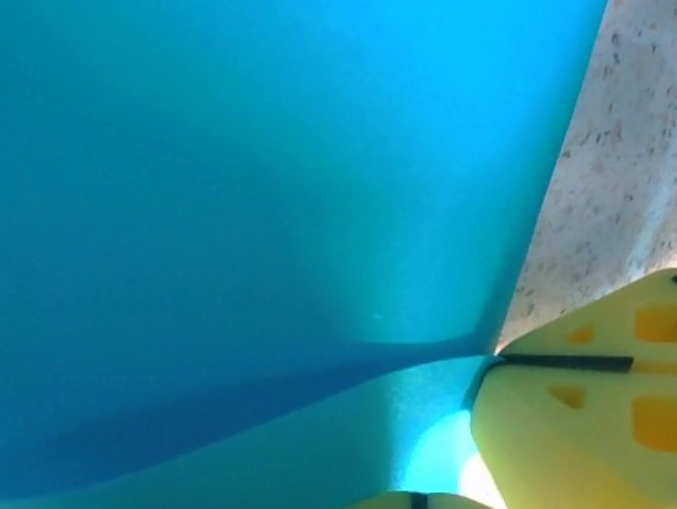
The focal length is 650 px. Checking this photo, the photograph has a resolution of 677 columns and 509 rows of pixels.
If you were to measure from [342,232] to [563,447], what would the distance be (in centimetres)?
4.2

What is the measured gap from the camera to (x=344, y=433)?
0.087 m

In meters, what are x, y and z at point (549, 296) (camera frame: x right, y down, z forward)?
(0.043, 0.009, 0.126)

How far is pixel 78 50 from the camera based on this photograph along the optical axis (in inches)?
2.04

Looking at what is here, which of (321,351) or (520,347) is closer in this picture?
(321,351)

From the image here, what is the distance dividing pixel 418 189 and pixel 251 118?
2.6cm

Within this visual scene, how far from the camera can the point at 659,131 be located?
12.9 cm

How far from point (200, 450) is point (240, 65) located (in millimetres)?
42

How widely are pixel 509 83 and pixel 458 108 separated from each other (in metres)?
0.010

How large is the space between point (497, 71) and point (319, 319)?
3.9cm

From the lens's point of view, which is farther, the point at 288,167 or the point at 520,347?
the point at 520,347

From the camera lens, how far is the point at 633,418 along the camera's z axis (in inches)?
3.35

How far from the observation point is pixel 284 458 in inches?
3.20

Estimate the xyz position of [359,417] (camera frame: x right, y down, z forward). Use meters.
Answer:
(0.003, 0.023, 0.088)

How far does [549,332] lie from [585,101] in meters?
0.040

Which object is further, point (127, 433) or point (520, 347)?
point (520, 347)

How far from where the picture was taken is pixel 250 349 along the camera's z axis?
7.3 cm

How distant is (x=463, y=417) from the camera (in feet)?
0.349

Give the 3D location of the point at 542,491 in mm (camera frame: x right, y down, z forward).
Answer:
(29, 34, 89)

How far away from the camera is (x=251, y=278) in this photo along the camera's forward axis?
7.0cm

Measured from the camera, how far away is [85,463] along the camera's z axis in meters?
0.065
